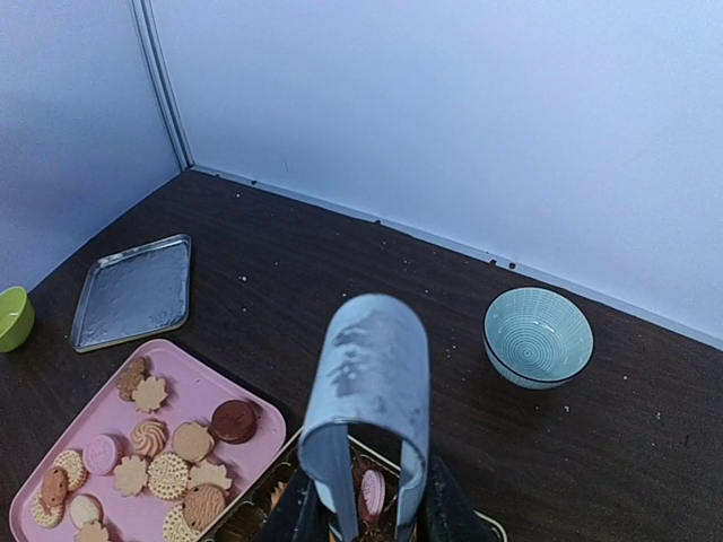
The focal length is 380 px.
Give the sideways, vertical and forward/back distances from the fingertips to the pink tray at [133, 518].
0.218m left, then 0.228m down, then 0.078m forward.
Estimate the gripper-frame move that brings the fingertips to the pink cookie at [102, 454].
0.266m left, then 0.198m down, then 0.125m forward.
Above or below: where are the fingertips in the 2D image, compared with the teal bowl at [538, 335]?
Below.
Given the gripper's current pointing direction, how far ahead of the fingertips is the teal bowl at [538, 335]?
~0.247m.
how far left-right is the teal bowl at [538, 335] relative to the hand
0.175m right.
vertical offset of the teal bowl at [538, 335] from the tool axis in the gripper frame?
0.125m down.
